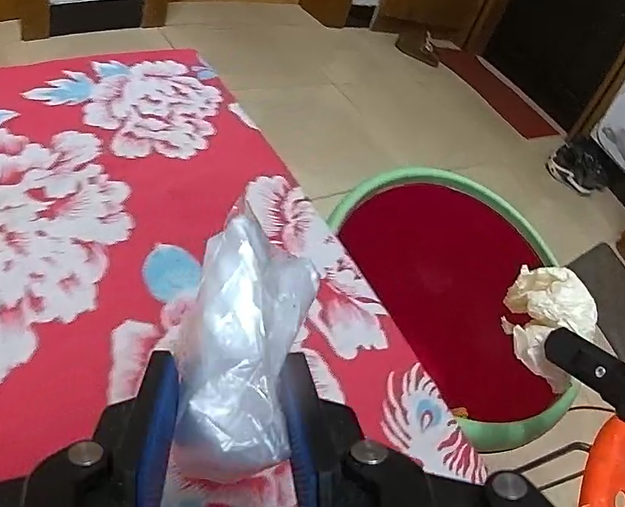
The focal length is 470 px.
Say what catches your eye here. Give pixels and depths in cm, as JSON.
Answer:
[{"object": "plastic bag", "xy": [239, 329], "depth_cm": 11.2}]

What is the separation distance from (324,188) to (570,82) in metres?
1.828

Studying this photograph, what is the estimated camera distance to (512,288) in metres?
0.249

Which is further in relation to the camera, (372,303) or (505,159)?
(505,159)

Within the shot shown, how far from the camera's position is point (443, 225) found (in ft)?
1.451

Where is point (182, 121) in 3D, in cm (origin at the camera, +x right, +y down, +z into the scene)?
(-9.4, -9.9, 32.5)

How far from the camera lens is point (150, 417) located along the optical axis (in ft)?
0.274

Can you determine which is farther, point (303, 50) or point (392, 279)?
point (303, 50)

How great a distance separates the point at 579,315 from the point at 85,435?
24.8 cm

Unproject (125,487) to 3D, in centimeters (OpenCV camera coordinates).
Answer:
(-3.0, 4.0, 6.6)

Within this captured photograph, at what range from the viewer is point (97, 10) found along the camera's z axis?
4.387 ft

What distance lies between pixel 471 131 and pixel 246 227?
1826 mm

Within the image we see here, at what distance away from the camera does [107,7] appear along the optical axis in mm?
1353

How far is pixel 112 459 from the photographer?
0.231ft

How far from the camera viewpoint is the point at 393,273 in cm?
49.0

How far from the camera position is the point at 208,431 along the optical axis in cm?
10.0

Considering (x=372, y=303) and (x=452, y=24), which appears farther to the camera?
(x=452, y=24)

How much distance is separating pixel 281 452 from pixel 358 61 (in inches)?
75.94
